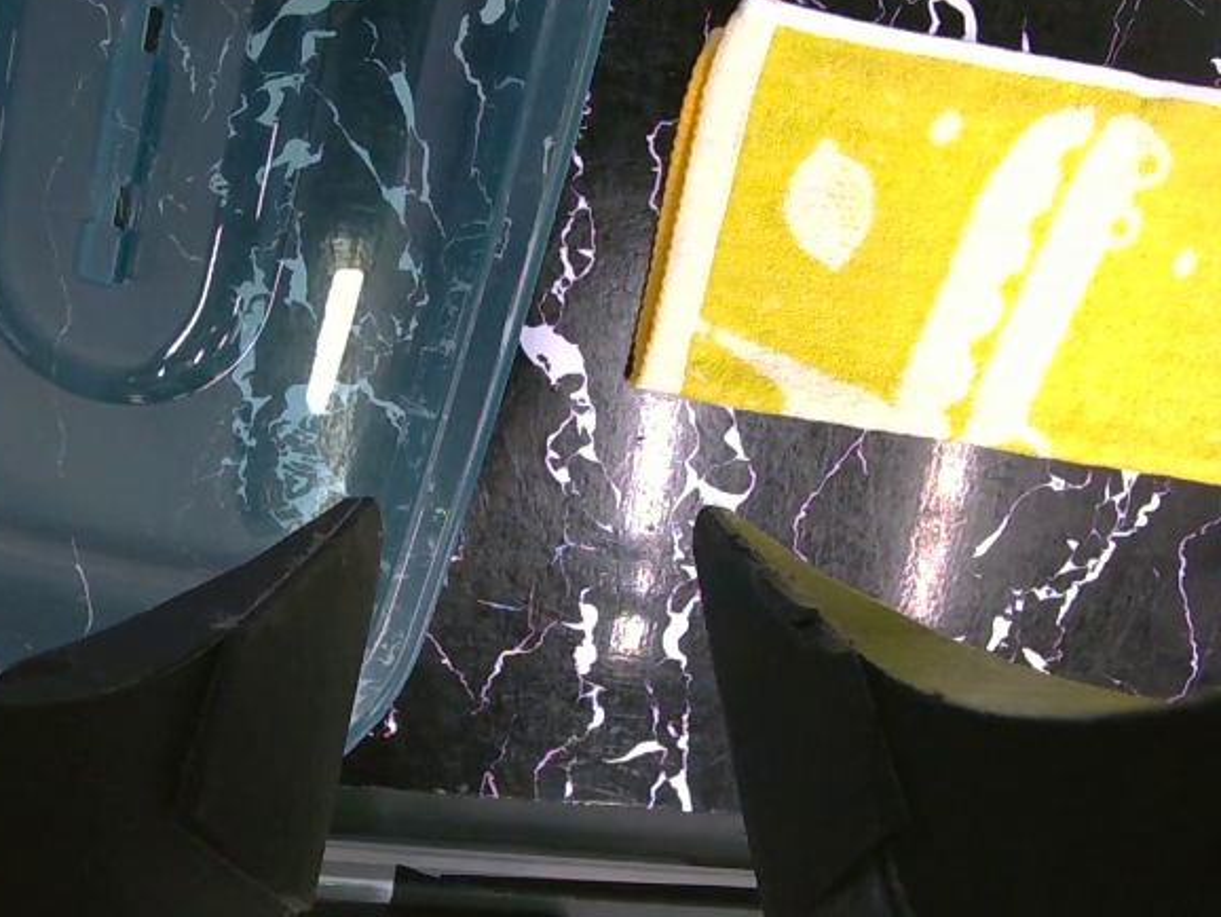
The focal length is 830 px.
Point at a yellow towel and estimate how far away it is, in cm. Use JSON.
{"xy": [936, 239], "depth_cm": 26.8}
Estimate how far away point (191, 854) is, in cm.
7.4
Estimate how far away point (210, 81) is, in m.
0.25
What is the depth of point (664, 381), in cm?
27.5
